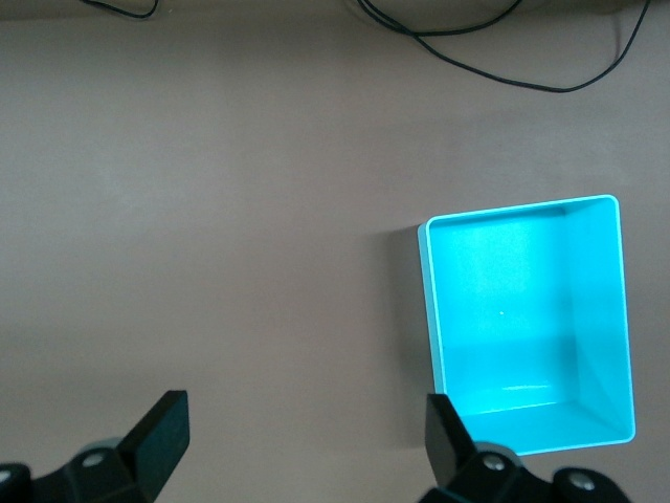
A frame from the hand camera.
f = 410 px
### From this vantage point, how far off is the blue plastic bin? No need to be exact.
24 inches.

